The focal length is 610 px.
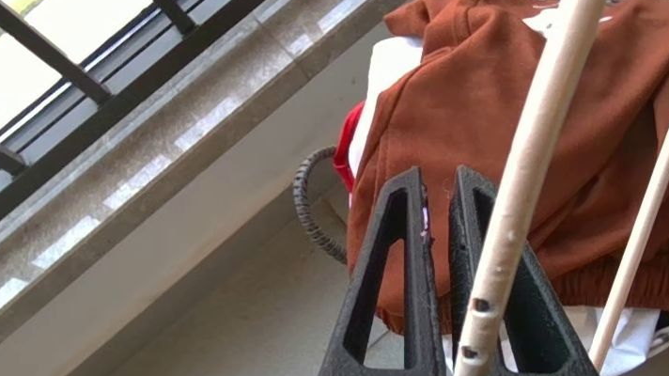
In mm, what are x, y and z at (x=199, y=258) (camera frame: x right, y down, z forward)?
(-194, 103, 907)

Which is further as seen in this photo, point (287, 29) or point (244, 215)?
point (244, 215)

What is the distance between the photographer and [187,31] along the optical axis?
2.408 feet

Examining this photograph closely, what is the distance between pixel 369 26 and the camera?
2.511ft

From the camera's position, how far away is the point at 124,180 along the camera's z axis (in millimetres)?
756

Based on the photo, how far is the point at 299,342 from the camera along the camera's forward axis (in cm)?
88.6

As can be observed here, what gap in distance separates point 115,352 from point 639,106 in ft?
2.676

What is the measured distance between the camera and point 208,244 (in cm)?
90.0

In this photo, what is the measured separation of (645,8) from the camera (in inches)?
17.56

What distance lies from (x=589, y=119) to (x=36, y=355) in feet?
2.523

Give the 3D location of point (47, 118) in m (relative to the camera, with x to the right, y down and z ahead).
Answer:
(-0.336, -0.081, 0.755)

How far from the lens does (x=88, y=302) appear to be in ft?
2.705

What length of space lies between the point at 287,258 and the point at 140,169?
11.07 inches

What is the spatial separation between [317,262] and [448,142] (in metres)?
0.531

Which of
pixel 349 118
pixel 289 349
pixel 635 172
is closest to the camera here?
pixel 635 172

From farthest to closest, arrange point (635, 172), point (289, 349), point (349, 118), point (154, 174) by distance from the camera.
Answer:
point (289, 349), point (154, 174), point (349, 118), point (635, 172)

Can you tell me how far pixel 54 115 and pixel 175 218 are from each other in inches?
7.31

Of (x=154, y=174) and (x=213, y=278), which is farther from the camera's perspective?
(x=213, y=278)

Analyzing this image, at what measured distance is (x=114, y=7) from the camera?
72.3 cm

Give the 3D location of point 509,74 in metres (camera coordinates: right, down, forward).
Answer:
(0.122, -0.079, 0.420)

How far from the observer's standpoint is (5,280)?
2.477 feet

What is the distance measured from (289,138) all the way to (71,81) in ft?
0.897
